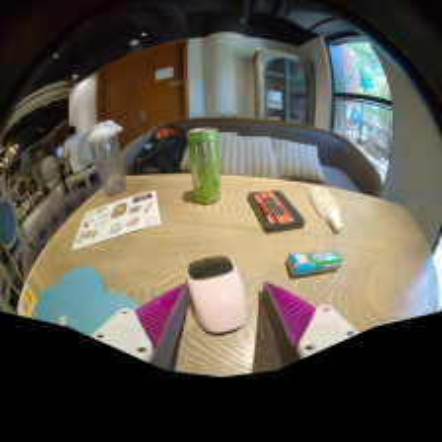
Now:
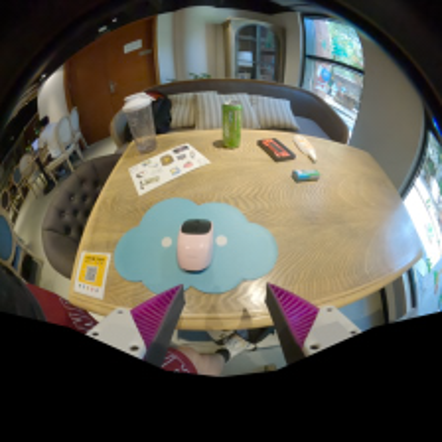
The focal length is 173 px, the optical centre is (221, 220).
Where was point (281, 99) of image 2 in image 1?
[307, 145]
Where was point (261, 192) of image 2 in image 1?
hidden
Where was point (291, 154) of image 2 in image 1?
[296, 220]
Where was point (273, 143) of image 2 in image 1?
[272, 198]
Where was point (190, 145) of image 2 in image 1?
[155, 193]
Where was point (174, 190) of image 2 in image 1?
[97, 256]
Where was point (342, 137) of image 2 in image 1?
[374, 189]
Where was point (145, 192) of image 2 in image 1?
[77, 247]
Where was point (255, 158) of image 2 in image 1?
[232, 224]
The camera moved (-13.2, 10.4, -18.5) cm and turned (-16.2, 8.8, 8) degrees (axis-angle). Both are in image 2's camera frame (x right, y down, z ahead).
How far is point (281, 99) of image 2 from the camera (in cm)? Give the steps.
In image 1: (307, 145)
Lens distortion: too large to triangulate
Estimated depth ≈ 116.3 cm
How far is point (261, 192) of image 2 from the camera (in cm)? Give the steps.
In image 1: hidden, so can't triangulate
Estimated depth ≈ 39.4 cm
